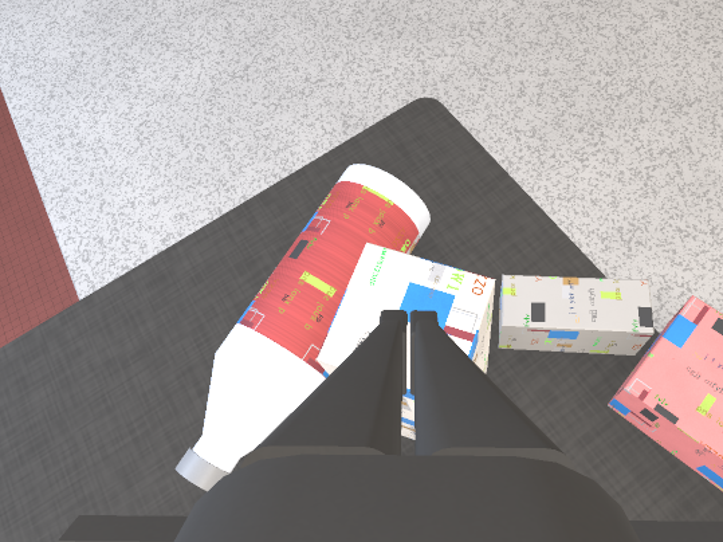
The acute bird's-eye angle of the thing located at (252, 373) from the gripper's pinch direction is 60 deg.
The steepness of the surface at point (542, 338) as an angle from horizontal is 90 deg.
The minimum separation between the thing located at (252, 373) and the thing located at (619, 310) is 63 mm.
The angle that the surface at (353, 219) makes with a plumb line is 84 deg.
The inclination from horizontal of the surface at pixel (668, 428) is 89 deg.
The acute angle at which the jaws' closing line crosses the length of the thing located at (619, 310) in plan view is 5 deg.
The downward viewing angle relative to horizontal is 63 deg.
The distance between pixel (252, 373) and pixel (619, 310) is 213 mm.
